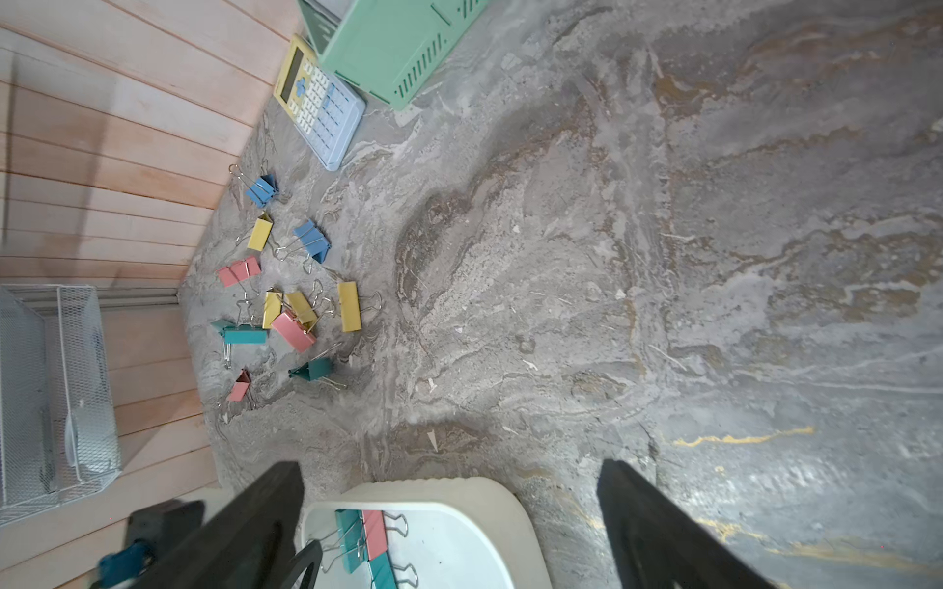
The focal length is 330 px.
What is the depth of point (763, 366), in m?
0.18
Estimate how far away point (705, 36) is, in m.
0.19
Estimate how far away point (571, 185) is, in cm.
23.5
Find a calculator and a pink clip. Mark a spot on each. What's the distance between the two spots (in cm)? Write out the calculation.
Calculator: at (316, 96), depth: about 38.0 cm
Pink clip: at (286, 326), depth: about 41.2 cm
Gap across the image: about 25.5 cm
Depth gap = 41.2 - 38.0 = 3.2 cm
Straight-line distance = sqrt(gap across the image^2 + depth gap^2) = sqrt(25.5^2 + 3.2^2) = 25.7 cm
